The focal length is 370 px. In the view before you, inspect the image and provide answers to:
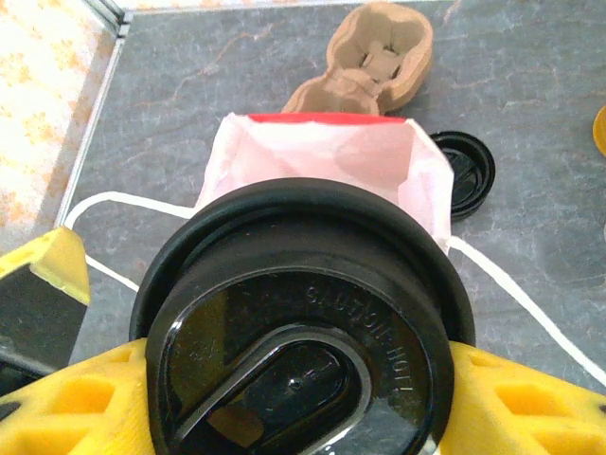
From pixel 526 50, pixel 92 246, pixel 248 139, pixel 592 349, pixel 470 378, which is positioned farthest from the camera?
pixel 92 246

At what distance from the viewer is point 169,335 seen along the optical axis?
7.6 cm

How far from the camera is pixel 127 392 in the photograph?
0.069m

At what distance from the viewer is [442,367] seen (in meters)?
0.077

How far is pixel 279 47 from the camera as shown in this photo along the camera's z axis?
21.88 inches

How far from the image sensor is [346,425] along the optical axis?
8.2 cm

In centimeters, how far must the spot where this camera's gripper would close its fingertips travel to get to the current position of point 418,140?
14.5

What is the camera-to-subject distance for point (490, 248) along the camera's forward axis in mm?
407

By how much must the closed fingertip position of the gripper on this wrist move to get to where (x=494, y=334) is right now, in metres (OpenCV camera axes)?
(0.197, 0.080, 0.294)

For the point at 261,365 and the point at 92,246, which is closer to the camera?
the point at 261,365

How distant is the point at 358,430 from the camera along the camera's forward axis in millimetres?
85

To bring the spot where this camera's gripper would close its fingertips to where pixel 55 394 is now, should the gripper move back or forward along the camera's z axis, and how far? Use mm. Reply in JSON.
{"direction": "back", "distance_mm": 24}

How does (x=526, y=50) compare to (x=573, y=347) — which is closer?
(x=573, y=347)

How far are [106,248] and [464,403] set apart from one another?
1.936ft

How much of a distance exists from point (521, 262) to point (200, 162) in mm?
438

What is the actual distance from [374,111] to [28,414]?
0.382m

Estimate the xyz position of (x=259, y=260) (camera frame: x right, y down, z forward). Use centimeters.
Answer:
(-0.9, 0.7, 7.3)

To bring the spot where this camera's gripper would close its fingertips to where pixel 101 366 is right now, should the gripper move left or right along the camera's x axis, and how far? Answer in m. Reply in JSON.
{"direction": "left", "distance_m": 0.043}

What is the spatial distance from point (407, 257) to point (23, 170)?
2.387ft

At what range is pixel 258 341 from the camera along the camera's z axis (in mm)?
81

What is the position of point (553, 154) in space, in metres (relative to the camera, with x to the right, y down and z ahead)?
(0.277, -0.078, 0.411)

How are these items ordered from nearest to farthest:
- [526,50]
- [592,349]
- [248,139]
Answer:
[248,139], [592,349], [526,50]

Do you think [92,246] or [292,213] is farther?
[92,246]

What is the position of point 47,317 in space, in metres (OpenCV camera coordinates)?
(-0.117, 0.042, 0.165)

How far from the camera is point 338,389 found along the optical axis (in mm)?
86

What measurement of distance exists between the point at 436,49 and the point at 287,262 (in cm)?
50.4

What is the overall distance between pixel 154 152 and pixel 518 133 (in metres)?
0.508
